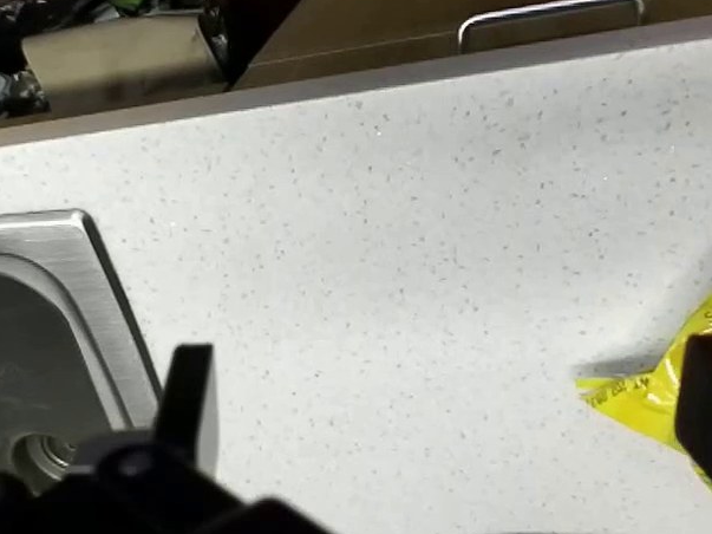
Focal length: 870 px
Query: How much distance separates the camera from the spot at pixel column 222, row 50? Reply in plain English.
Result: 90.5 cm from the camera.
Query: From this vantage point, how far off is the spot at pixel column 582, row 139? Reply in plain English.
Result: The spot at pixel column 582, row 139 sits about 43.5 cm away.
Query: Is it the spot at pixel column 559, row 103 or the spot at pixel column 149, row 245 that's closer to the camera? Reply in plain English.
Result: I'd say the spot at pixel column 559, row 103.
Query: Out of the spot at pixel column 537, row 79 and the spot at pixel column 130, row 58, which one is the farther away? Reply in plain English.
Result: The spot at pixel column 130, row 58 is the farther one.
Query: Is the separation between the spot at pixel column 700, row 273 and the camera under 100 cm?
Result: yes
